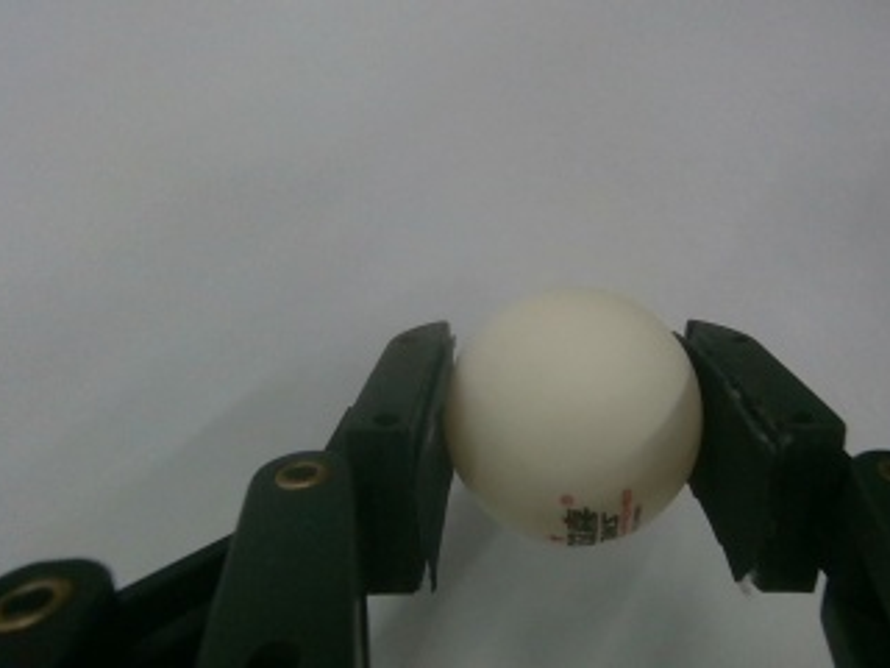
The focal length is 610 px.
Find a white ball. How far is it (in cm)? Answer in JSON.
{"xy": [571, 421], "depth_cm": 6.7}
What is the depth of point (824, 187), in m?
0.210
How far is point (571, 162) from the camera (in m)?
0.192
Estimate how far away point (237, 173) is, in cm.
16.4
